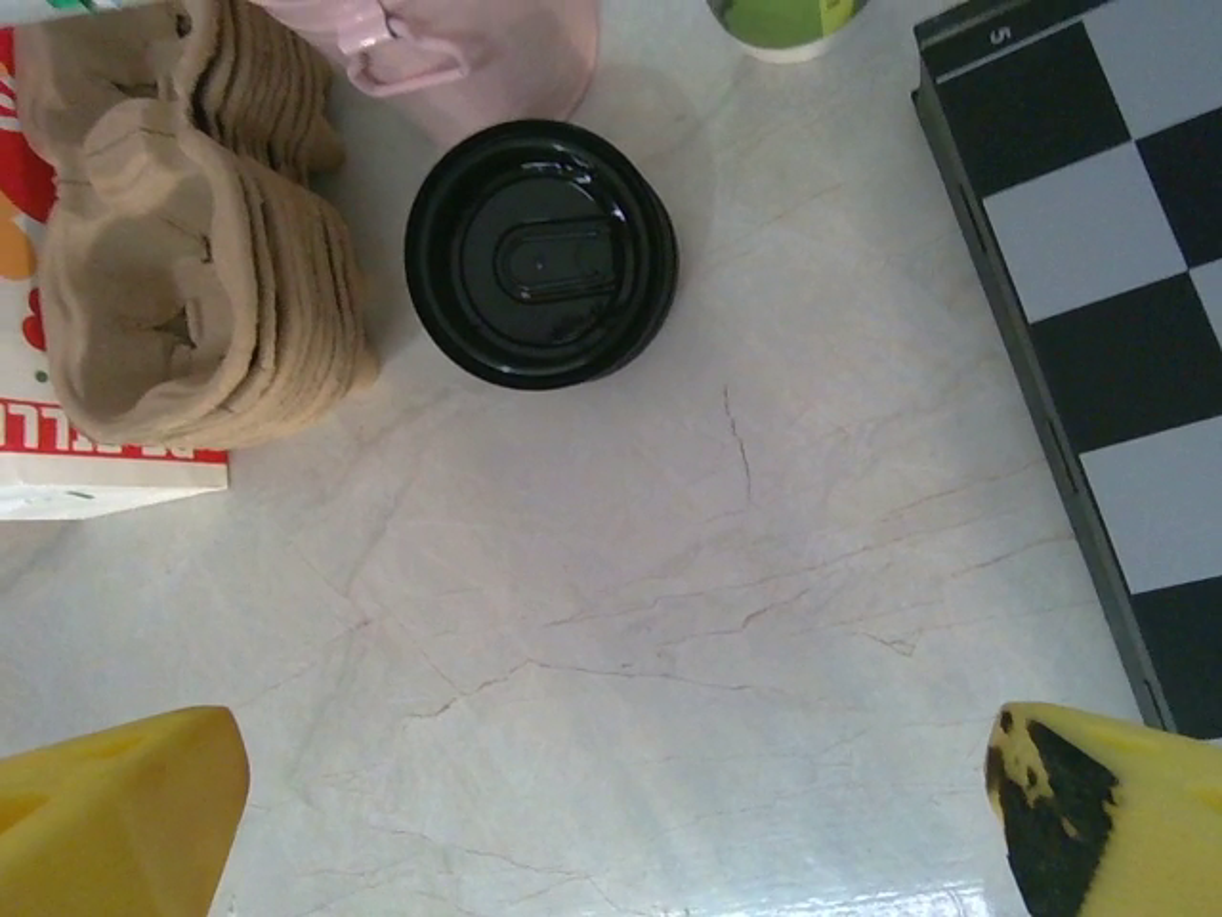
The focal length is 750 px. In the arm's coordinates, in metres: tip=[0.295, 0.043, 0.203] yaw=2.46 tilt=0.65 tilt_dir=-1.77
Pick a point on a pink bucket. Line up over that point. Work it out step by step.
Pink bucket: at (464, 65)
Spot straight below the gripper: (792, 610)
Gap right in the picture: about -0.091 m
Gap up in the picture: about 0.186 m
Picture right, in the arm's axes = (cos(yaw), sin(yaw)) = (cos(2.46), sin(2.46)) = (-0.777, 0.630)
Picture up, in the arm's axes = (-sin(yaw), cos(yaw)) = (-0.630, -0.777)
Move = gap right * picture right + gap up * picture up = -0.091 * (-0.777, 0.630) + 0.186 * (-0.630, -0.777) = (-0.046, -0.202) m
New position = tip + move = (0.295, 0.043) + (-0.046, -0.202) = (0.249, -0.159) m
Length of the move = sqrt((-0.046)^2 + (-0.202)^2) = 0.207 m
Lined up before the move (within 0.02 m)? 0.207 >= 0.02, so no
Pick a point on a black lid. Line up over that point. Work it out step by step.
Black lid: at (541, 249)
Spot straight below the gripper: (792, 610)
Gap right in the picture: about -0.079 m
Gap up in the picture: about 0.133 m
Picture right, in the arm's axes = (cos(yaw), sin(yaw)) = (cos(2.46), sin(2.46)) = (-0.777, 0.630)
Picture up, in the arm's axes = (-sin(yaw), cos(yaw)) = (-0.630, -0.777)
Move = gap right * picture right + gap up * picture up = -0.079 * (-0.777, 0.630) + 0.133 * (-0.630, -0.777) = (-0.022, -0.153) m
New position = tip + move = (0.295, 0.043) + (-0.022, -0.153) = (0.273, -0.110) m
Length of the move = sqrt((-0.022)^2 + (-0.153)^2) = 0.155 m
Lined up before the move (within 0.02 m)? 0.155 >= 0.02, so no
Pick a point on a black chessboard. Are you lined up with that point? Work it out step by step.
Black chessboard: at (1072, 113)
Spot straight below the gripper: (792, 610)
Gap right in the picture: about 0.090 m
Gap up in the picture: about 0.144 m
Picture right, in the arm's axes = (cos(yaw), sin(yaw)) = (cos(2.46), sin(2.46)) = (-0.777, 0.630)
Picture up, in the arm's axes = (-sin(yaw), cos(yaw)) = (-0.630, -0.777)
Move = gap right * picture right + gap up * picture up = 0.090 * (-0.777, 0.630) + 0.144 * (-0.630, -0.777) = (-0.161, -0.055) m
New position = tip + move = (0.295, 0.043) + (-0.161, -0.055) = (0.134, -0.012) m
Length of the move = sqrt((-0.161)^2 + (-0.055)^2) = 0.170 m
Lined up (within 0.02 m)? 0.170 >= 0.02, so no
